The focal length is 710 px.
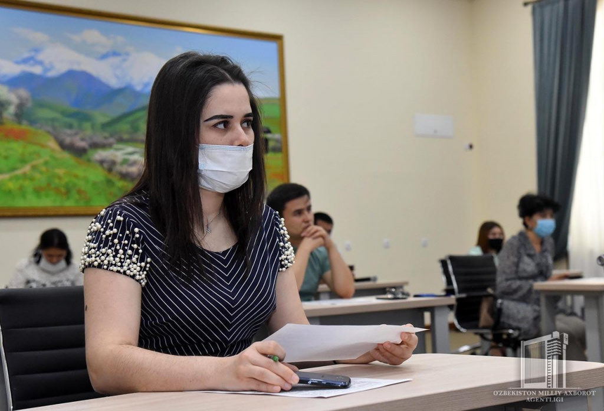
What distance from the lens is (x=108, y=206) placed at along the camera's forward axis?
1.44 m

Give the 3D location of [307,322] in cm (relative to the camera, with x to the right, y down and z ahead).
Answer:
(1, 27, 164)

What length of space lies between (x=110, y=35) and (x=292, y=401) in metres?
5.78

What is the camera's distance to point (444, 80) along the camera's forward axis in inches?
328

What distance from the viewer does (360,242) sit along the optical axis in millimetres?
7500

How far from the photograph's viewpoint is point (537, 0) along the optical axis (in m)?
7.75

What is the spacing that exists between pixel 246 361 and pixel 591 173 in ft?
22.7

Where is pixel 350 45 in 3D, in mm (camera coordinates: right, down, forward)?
(524, -1738, 7699)

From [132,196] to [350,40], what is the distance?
21.4 feet

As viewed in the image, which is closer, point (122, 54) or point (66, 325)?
point (66, 325)

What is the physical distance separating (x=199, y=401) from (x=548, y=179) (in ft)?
23.2

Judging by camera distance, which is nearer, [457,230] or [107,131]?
[107,131]

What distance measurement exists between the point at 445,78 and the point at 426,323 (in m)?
4.94

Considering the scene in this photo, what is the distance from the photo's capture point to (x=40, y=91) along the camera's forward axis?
5844 millimetres

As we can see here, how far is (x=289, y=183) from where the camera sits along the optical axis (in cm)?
396

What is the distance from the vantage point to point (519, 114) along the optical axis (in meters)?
8.04

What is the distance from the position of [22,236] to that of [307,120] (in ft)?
9.90

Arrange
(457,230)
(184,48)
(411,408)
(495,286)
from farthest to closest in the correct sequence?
(457,230) > (184,48) > (495,286) > (411,408)

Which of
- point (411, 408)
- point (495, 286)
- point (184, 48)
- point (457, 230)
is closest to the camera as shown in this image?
point (411, 408)

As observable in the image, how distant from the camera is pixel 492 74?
8.38 metres

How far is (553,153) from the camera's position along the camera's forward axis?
7.53 m

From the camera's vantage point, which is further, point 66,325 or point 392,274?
point 392,274

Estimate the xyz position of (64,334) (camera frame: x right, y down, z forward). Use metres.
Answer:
(-0.56, 0.30, 1.65)
